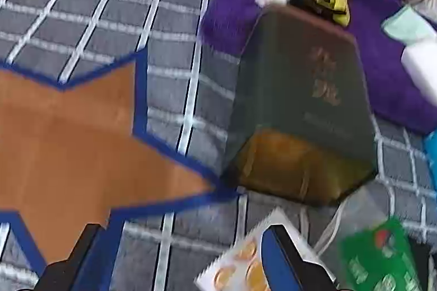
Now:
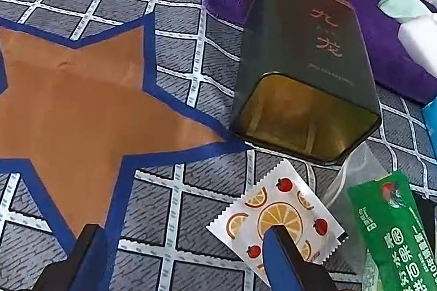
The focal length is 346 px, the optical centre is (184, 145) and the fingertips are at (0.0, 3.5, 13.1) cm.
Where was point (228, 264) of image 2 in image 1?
out of view
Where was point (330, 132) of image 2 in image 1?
[325, 177]
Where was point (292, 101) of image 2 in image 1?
[287, 143]
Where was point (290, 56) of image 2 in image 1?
[285, 106]
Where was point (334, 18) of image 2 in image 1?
[333, 55]
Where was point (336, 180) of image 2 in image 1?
[330, 225]
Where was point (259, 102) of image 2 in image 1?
[252, 147]
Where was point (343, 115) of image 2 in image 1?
[340, 161]
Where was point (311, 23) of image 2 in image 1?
[308, 66]
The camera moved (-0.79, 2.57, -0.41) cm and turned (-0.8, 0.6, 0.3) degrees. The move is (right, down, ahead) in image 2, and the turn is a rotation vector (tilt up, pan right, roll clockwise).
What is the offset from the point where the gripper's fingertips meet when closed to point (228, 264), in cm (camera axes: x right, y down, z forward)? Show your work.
Match in image 1: out of view, so can't triangulate
Depth ~ 16.9 cm
Right of the camera ~ 2.3 cm
Down from the camera ~ 6.2 cm
From the fingertips = (right, down, depth) - fingertips = (2.3, 6.2, 16.9) - (0.0, 3.5, 13.1) = (2.3, 2.7, 3.8) cm
Between the fingers? no
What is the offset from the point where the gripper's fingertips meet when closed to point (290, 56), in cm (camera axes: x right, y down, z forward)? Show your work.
Match in image 1: (285, 106)
Lens distortion: too large to triangulate
Depth ~ 17.6 cm
Right of the camera ~ 5.7 cm
Down from the camera ~ -4.8 cm
From the fingertips = (right, down, depth) - fingertips = (5.7, -4.8, 17.6) - (0.0, 3.5, 13.1) = (5.7, -8.3, 4.5) cm
Between the fingers? no
